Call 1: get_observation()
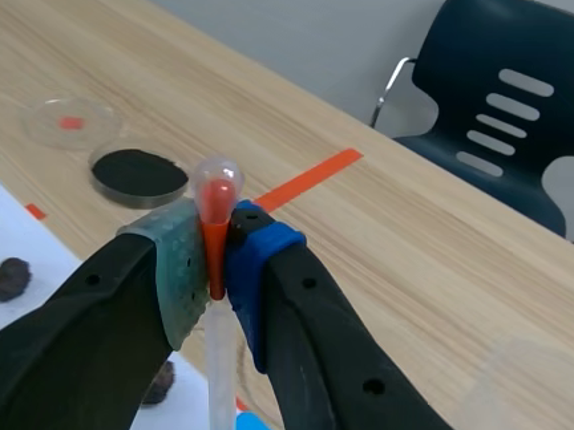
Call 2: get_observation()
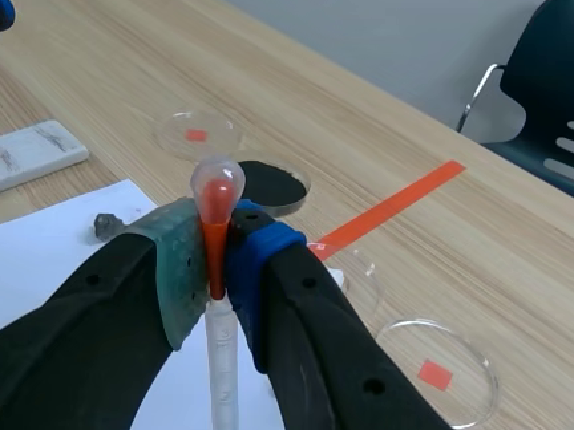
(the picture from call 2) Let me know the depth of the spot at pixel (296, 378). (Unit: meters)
It's 0.08 m away.
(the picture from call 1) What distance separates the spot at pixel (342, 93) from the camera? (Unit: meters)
That's 1.27 m.
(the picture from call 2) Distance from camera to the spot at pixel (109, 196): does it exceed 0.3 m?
Yes
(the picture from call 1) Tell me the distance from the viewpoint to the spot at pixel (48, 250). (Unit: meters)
Somewhere near 0.37 m.
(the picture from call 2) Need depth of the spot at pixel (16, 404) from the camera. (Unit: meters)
Around 0.06 m.
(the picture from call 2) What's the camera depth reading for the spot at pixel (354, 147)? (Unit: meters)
0.59 m.
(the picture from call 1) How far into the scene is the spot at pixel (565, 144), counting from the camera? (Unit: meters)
It's roughly 1.09 m from the lens.
